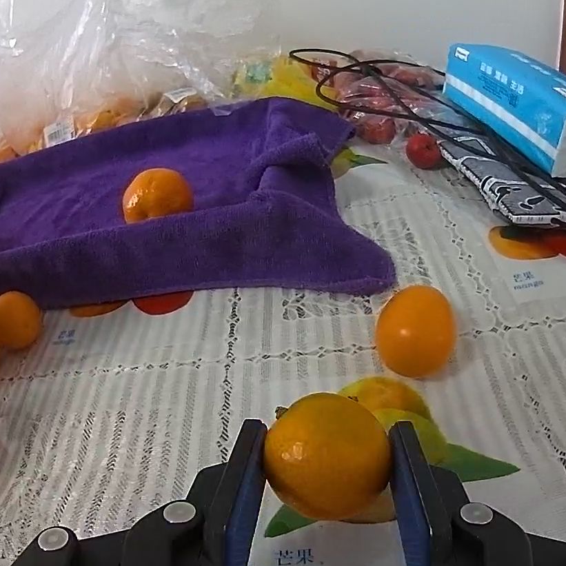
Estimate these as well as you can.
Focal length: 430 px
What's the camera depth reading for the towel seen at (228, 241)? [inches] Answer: Roughly 8 in.
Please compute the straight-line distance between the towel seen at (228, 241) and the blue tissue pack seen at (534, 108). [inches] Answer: Roughly 9 in.
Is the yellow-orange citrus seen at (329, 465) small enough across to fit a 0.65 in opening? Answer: No.
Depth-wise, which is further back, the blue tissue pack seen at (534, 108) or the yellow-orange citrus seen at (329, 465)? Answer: The blue tissue pack.
